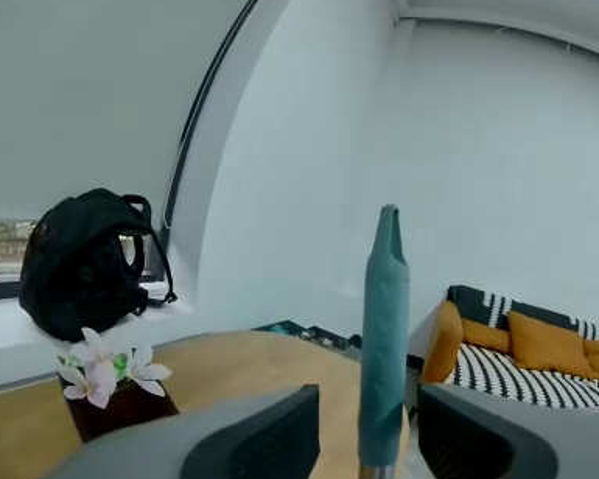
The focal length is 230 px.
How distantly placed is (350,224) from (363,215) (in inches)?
4.27

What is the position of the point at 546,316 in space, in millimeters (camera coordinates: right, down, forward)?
(1403, 413, 827)

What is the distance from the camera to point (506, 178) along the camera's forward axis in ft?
3.585

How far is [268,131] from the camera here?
916 mm

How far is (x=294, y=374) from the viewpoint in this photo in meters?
0.452

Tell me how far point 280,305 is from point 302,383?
0.800 m

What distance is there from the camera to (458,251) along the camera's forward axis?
122.5 cm

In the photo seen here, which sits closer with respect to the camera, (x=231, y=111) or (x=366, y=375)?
(x=366, y=375)

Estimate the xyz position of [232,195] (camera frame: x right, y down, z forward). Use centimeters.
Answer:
(-23.8, -15.8, 86.3)

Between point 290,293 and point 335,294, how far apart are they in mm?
455

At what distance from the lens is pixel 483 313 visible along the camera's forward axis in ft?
3.346

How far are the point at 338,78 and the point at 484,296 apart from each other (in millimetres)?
1495

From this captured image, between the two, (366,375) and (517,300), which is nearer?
(366,375)

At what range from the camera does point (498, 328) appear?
93.1cm

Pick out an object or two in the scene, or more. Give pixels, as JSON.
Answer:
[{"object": "black backpack", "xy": [91, 262]}]

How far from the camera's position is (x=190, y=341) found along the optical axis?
51.2 cm

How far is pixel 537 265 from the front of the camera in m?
0.939

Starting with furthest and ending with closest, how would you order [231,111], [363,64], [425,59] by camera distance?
[425,59]
[363,64]
[231,111]
